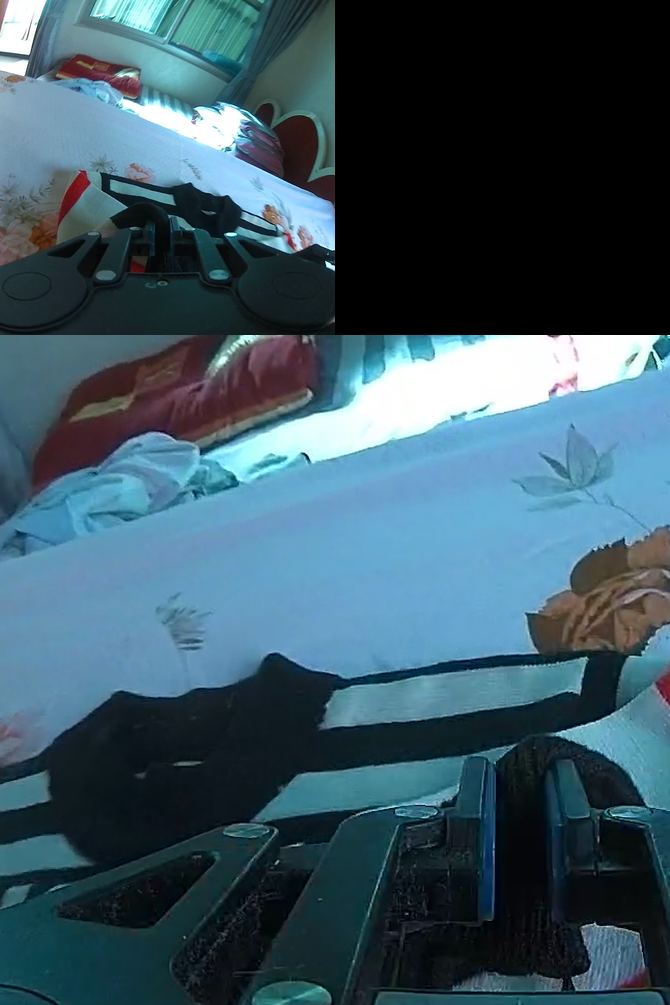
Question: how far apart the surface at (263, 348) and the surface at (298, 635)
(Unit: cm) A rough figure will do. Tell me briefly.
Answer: Roughly 119 cm in a straight line.

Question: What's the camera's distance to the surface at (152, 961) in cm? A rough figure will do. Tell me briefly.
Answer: About 7 cm from the camera.

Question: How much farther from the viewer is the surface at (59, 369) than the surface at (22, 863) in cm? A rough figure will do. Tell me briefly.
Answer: Roughly 151 cm.

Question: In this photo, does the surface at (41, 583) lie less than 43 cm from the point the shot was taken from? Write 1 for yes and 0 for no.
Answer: 0

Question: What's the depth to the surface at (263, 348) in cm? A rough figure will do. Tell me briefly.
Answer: Depth: 142 cm.

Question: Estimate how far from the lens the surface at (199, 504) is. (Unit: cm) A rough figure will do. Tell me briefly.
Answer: 55 cm.

